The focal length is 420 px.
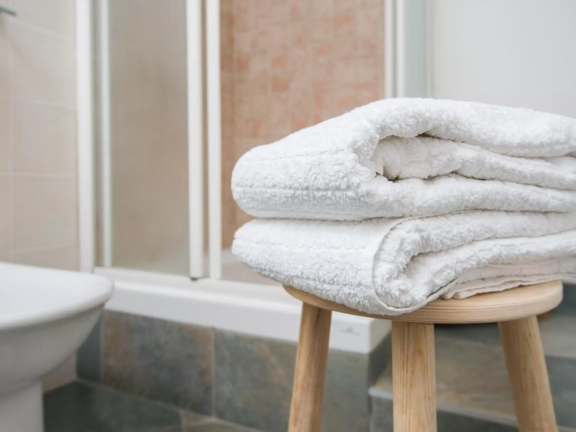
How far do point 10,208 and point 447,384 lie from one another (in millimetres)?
1131

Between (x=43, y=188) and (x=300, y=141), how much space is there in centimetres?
105

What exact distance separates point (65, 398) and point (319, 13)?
180 centimetres

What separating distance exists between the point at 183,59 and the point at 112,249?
60cm

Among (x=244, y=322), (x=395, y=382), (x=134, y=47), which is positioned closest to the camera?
(x=395, y=382)

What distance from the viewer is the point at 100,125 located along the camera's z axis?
1269 mm

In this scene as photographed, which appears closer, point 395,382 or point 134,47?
point 395,382

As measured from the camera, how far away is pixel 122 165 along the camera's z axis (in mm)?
1239

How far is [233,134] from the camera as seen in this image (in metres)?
2.12

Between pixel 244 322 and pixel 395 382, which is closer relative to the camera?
pixel 395 382

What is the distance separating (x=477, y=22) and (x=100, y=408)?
1512 millimetres

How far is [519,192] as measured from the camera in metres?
0.43

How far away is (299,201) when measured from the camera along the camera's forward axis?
389 millimetres

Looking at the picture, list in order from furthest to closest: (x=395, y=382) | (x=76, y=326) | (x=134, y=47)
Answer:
(x=134, y=47) → (x=76, y=326) → (x=395, y=382)

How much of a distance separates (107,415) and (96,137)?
0.80 metres

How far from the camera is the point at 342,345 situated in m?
0.88

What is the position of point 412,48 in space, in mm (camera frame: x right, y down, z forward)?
(331, -448, 1127)

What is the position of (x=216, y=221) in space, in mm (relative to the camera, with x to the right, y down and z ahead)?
(-190, 13, 1087)

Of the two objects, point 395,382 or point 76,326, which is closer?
point 395,382

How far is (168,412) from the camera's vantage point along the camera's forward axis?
1067 millimetres

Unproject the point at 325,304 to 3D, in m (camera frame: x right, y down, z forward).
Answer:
(0.04, 0.09, 0.42)

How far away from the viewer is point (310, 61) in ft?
6.38

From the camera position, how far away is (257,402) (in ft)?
3.20
